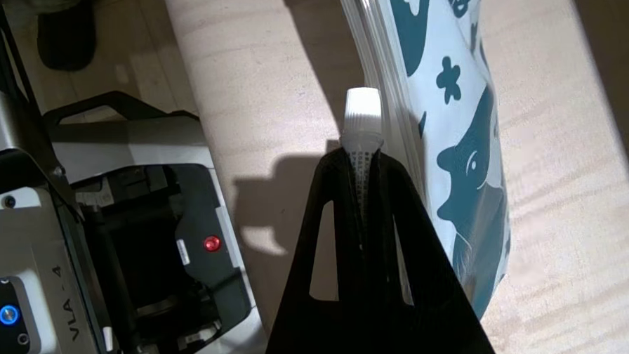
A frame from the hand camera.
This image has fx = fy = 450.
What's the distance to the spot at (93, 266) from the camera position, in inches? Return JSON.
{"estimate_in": 17.1}
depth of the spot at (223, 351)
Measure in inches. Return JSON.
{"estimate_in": 29.4}
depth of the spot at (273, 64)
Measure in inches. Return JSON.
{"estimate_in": 9.4}
